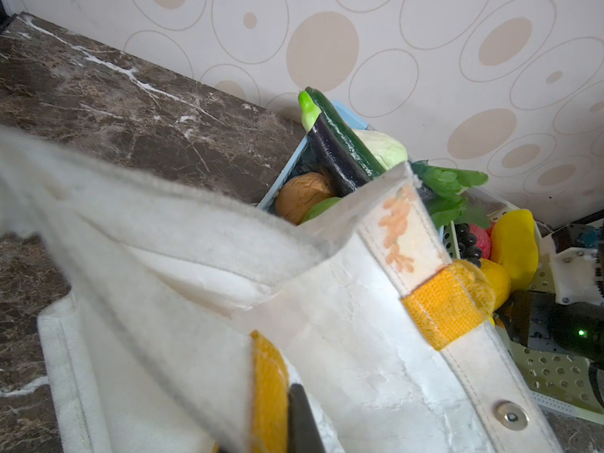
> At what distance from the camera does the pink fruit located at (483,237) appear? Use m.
0.423 m
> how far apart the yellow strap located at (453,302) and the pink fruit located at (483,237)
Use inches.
14.3 in
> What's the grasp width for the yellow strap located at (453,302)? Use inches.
1.7 in
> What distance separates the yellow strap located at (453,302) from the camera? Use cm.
14.6 cm
